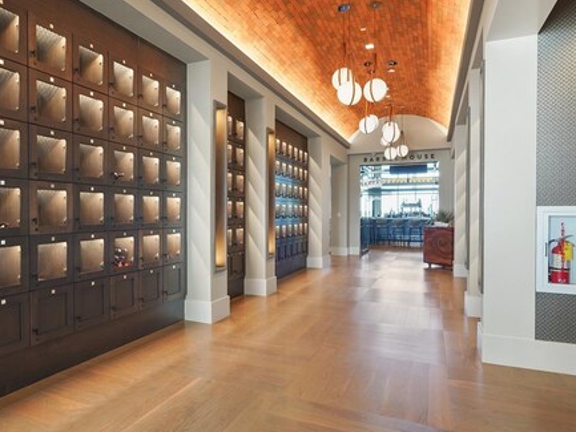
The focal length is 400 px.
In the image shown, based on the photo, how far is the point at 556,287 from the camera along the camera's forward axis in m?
3.76

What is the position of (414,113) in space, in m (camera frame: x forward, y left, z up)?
(13.46, -3.96, 3.25)

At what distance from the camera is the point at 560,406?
3077 mm

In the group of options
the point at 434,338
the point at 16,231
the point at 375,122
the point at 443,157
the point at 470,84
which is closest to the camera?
the point at 16,231

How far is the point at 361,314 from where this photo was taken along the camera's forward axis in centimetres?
564

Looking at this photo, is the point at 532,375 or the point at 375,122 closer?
the point at 532,375

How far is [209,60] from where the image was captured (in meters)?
5.04

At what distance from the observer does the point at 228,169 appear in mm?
6177

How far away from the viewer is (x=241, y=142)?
676 centimetres

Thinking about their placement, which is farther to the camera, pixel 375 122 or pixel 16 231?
pixel 375 122

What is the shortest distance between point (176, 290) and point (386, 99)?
8.97 meters

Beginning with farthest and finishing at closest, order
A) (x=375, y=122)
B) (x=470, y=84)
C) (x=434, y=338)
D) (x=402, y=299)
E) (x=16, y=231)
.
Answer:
(x=375, y=122), (x=402, y=299), (x=470, y=84), (x=434, y=338), (x=16, y=231)

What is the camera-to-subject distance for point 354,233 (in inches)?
545

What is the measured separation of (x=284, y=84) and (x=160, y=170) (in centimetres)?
384

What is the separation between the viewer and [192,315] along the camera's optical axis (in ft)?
16.6

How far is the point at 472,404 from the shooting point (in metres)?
3.04

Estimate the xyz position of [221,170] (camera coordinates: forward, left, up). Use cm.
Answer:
(545, 92, 61)

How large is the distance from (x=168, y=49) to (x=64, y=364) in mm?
3532

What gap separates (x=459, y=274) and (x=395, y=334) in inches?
183

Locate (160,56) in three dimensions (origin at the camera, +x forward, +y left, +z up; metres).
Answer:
(4.64, 1.50, 1.86)

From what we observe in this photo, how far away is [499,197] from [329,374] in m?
2.24

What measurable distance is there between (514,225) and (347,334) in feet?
6.64

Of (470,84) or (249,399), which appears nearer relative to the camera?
(249,399)
